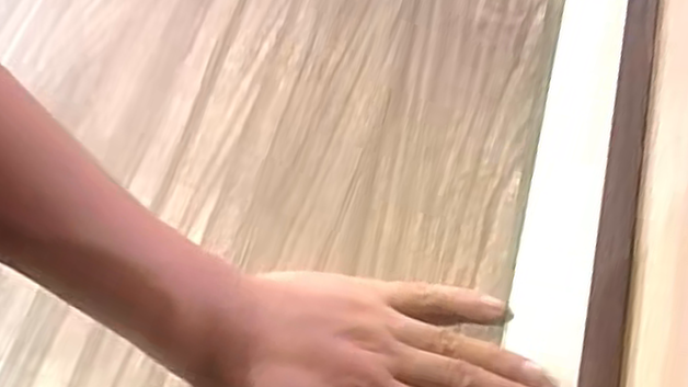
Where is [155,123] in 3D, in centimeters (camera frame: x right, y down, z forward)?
(-11.8, -4.4, 55.0)

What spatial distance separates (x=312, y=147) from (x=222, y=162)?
0.186 ft

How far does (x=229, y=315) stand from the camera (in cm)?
40.1

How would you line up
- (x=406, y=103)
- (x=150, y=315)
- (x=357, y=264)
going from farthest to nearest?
(x=406, y=103) → (x=357, y=264) → (x=150, y=315)

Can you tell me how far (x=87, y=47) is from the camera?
59.6 centimetres

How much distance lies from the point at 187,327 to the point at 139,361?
7.6cm

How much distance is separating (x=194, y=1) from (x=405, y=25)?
15.3 cm

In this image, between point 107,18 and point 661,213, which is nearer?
point 661,213

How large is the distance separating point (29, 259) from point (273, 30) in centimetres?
26.8

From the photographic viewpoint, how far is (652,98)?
565mm

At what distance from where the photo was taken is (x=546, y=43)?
0.56 metres

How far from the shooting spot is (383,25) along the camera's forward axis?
57.5 cm

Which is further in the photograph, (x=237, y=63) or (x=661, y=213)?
(x=237, y=63)

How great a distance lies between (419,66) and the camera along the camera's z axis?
1.821 feet

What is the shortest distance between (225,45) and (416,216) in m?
0.19

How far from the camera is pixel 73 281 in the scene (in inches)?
15.11

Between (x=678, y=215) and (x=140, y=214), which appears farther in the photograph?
(x=678, y=215)

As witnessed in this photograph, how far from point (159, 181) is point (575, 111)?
1.945ft

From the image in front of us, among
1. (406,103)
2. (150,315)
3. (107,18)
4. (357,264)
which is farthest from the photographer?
(107,18)

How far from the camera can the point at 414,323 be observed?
17.10 inches

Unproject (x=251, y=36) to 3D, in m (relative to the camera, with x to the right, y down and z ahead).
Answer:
(-0.062, -0.108, 0.586)

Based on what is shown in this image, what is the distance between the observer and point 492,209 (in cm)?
48.9

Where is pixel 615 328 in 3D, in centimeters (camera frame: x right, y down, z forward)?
(16.7, 8.3, 47.6)
